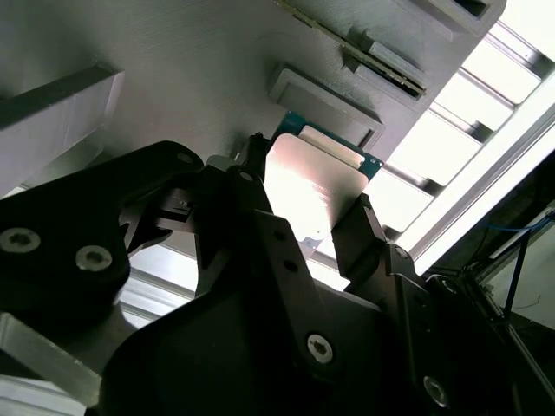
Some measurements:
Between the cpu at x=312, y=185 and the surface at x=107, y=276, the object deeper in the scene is the cpu at x=312, y=185.
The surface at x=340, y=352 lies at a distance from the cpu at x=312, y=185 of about 89 millimeters.
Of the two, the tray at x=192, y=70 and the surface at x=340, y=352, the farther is the tray at x=192, y=70.
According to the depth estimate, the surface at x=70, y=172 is 197 millimeters from the camera.
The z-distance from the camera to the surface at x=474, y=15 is 131 millimeters.
